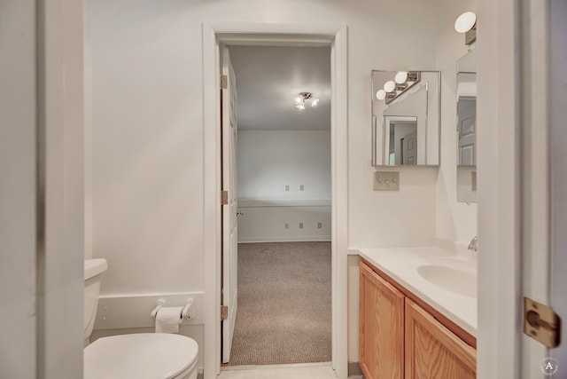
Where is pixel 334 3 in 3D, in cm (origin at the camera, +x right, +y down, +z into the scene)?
(31, -112, 150)

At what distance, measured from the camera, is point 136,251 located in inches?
57.7

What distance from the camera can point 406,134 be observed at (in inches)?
61.2

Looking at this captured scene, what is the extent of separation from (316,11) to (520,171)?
1.55 meters

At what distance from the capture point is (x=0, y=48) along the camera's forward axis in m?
0.30

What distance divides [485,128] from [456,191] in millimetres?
1200

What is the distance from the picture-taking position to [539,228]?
34 centimetres

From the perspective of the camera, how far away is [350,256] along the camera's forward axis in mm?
1526

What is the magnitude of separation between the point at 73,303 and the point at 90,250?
1.33 meters

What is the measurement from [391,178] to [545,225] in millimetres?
1273

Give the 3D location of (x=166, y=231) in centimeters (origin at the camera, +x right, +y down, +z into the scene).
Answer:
(-68, 24, 147)

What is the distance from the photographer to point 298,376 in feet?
5.10

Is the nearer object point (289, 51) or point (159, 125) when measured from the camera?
point (159, 125)

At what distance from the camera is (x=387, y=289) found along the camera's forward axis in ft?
3.77

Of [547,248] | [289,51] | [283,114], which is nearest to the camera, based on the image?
[547,248]

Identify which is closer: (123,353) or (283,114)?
(123,353)

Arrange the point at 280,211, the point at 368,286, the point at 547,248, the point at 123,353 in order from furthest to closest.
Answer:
1. the point at 280,211
2. the point at 368,286
3. the point at 123,353
4. the point at 547,248

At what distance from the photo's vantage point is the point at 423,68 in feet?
5.13

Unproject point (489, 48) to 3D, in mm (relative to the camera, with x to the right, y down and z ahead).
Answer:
(335, -229, 408)

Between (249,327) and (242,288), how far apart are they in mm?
817

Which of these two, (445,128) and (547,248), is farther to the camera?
(445,128)

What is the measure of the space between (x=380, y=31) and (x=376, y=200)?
1.03 metres

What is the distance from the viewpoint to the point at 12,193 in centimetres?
31
